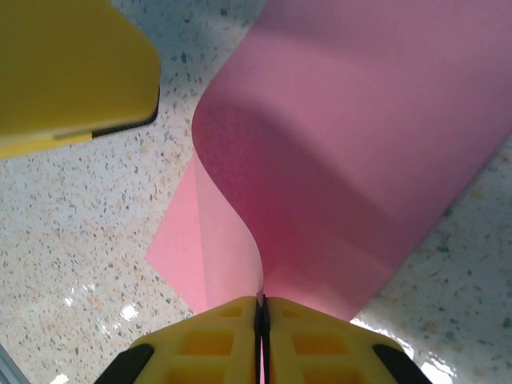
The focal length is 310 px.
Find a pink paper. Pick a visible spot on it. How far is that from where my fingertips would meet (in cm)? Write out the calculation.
Where the fingertips would meet: pixel (261, 311), depth ≈ 9.3 cm
Pink paper: pixel (353, 114), depth ≈ 10.8 cm
Forward = object depth - fingertip depth = 10.8 - 9.3 = 1.5 cm
Right of the fingertips ≈ 3.2 cm
Down from the fingertips ≈ -6.3 cm
Distance = sqrt(forward^2 + right^2 + down^2) = sqrt(1.5^2 + 3.2^2 + (-6.3)^2) = 7.2 cm
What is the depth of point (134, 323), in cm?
17.1
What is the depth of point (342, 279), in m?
0.11
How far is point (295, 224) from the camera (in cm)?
12.1
